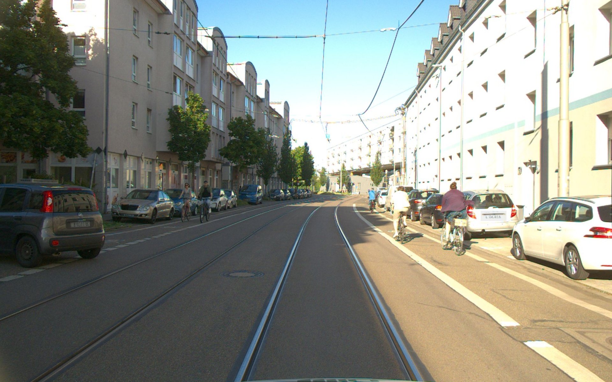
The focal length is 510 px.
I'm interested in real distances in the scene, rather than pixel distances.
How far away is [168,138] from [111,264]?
25.7m

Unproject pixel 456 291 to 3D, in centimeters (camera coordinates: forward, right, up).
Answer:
(799, 226, -153)

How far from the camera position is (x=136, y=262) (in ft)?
34.9

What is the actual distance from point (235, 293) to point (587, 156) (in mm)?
13281

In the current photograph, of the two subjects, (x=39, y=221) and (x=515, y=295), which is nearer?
(x=515, y=295)

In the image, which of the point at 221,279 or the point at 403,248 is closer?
the point at 221,279

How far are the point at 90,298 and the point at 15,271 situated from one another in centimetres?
287

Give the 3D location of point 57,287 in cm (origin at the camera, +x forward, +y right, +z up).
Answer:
(781, -385, -145)

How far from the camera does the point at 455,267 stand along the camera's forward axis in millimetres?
10546

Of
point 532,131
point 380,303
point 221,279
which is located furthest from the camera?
point 532,131

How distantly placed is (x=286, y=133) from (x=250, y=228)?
58670 millimetres

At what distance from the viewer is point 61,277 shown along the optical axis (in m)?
8.80

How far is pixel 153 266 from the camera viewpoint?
9.99 m

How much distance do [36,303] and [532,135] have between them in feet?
62.5

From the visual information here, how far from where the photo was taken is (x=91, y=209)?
9994mm

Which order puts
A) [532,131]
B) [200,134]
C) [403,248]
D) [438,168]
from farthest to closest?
[438,168] > [200,134] > [532,131] > [403,248]

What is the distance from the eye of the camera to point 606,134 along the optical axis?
15.6 meters

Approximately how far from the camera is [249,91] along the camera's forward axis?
203 ft

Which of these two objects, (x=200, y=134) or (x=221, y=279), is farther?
(x=200, y=134)

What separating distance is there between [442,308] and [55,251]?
672 cm

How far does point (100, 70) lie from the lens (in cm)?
2703

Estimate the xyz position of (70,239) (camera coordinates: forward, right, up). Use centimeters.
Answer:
(949, -443, -90)

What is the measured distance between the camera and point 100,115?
2701cm
